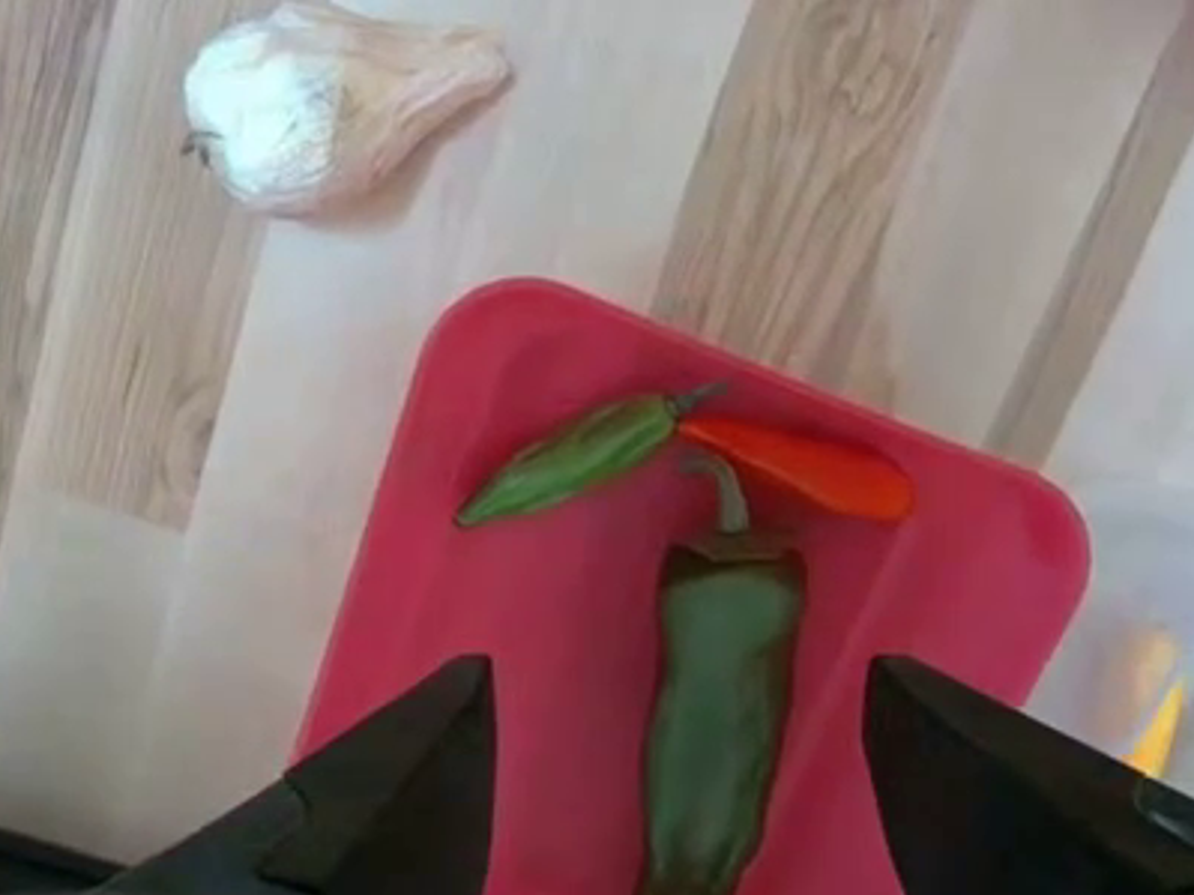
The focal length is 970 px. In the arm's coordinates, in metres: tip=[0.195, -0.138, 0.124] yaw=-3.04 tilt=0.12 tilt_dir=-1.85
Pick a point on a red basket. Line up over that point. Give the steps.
Red basket: pixel (522, 558)
Going straight down, the gripper lands at: (612, 491)
Gap right in the image ≈ -0.022 m
Gap up in the image ≈ -0.016 m
Image right, in the arm's axes = (cos(yaw), sin(yaw)) = (cos(-3.04), sin(-3.04)) = (-0.995, -0.101)
Image up, in the arm's axes = (-sin(yaw), cos(yaw)) = (0.101, -0.995)
Move = gap right * image right + gap up * image up = -0.022 * (-0.995, -0.101) + (-0.016) * (0.101, -0.995) = (0.020, 0.018) m
Target = tip + move = (0.195, -0.138) + (0.020, 0.018) = (0.215, -0.120) m
Distance to move = sqrt(0.020^2 + 0.018^2) = 0.027 m
Lined up before moving (within 0.02 m)? 0.027 >= 0.02, so no
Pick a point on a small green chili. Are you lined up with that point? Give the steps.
Small green chili: pixel (570, 462)
Going straight down, the gripper lands at: (612, 491)
Gap right in the image ≈ -0.010 m
Gap up in the image ≈ 0.010 m
Image right, in the arm's axes = (cos(yaw), sin(yaw)) = (cos(-3.04), sin(-3.04)) = (-0.995, -0.101)
Image up, in the arm's axes = (-sin(yaw), cos(yaw)) = (0.101, -0.995)
Move = gap right * image right + gap up * image up = -0.010 * (-0.995, -0.101) + 0.010 * (0.101, -0.995) = (0.011, -0.009) m
Target = tip + move = (0.195, -0.138) + (0.011, -0.009) = (0.206, -0.147) m
Distance to move = sqrt(0.011^2 + (-0.009)^2) = 0.014 m
Lined up (within 0.02 m)? 0.014 < 0.02, so yes
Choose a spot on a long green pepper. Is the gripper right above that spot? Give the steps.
Long green pepper: pixel (710, 734)
Going straight down, the gripper lands at: (612, 491)
Gap right in the image ≈ 0.020 m
Gap up in the image ≈ -0.048 m
Image right, in the arm's axes = (cos(yaw), sin(yaw)) = (cos(-3.04), sin(-3.04)) = (-0.995, -0.101)
Image up, in the arm's axes = (-sin(yaw), cos(yaw)) = (0.101, -0.995)
Move = gap right * image right + gap up * image up = 0.020 * (-0.995, -0.101) + (-0.048) * (0.101, -0.995) = (-0.025, 0.046) m
Target = tip + move = (0.195, -0.138) + (-0.025, 0.046) = (0.170, -0.092) m
Distance to move = sqrt((-0.025)^2 + 0.046^2) = 0.052 m
Lined up (within 0.02 m)? 0.052 >= 0.02, so no
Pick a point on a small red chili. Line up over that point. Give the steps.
Small red chili: pixel (803, 465)
Going straight down, the gripper lands at: (612, 491)
Gap right in the image ≈ 0.044 m
Gap up in the image ≈ 0.009 m
Image right, in the arm's axes = (cos(yaw), sin(yaw)) = (cos(-3.04), sin(-3.04)) = (-0.995, -0.101)
Image up, in the arm's axes = (-sin(yaw), cos(yaw)) = (0.101, -0.995)
Move = gap right * image right + gap up * image up = 0.044 * (-0.995, -0.101) + 0.009 * (0.101, -0.995) = (-0.043, -0.013) m
Target = tip + move = (0.195, -0.138) + (-0.043, -0.013) = (0.152, -0.151) m
Distance to move = sqrt((-0.043)^2 + (-0.013)^2) = 0.045 m
Lined up before moving (within 0.02 m)? 0.045 >= 0.02, so no
